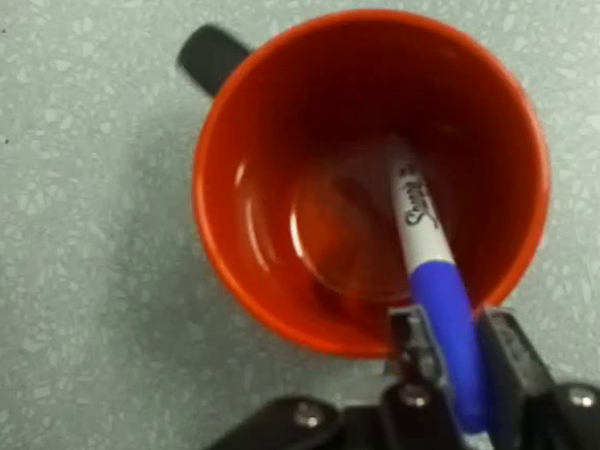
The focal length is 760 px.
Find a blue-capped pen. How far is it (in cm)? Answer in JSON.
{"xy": [437, 286], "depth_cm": 17.6}
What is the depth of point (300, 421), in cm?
11.8
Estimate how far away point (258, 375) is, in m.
0.275
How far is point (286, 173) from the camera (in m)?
0.246
